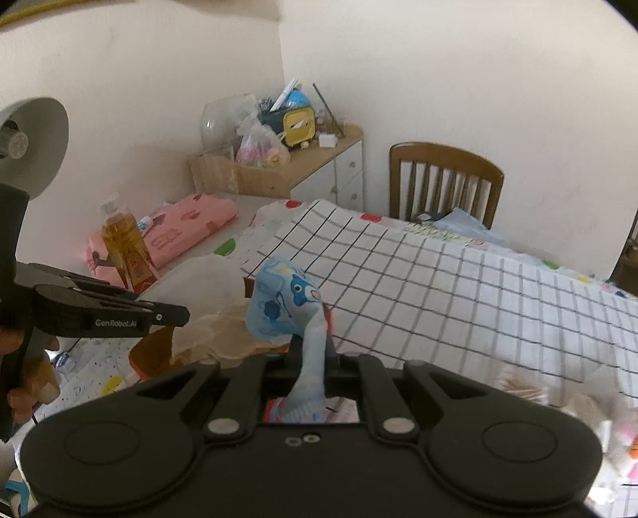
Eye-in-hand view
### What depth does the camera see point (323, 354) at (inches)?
Approximately 4.2 in.

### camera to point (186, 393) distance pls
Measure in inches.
Approximately 2.7 in.

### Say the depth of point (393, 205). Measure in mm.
Approximately 1188 mm.

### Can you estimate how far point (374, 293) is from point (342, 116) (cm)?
Approximately 95.7 cm.

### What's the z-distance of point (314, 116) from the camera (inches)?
Approximately 39.3 in.

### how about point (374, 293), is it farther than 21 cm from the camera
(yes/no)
Yes.

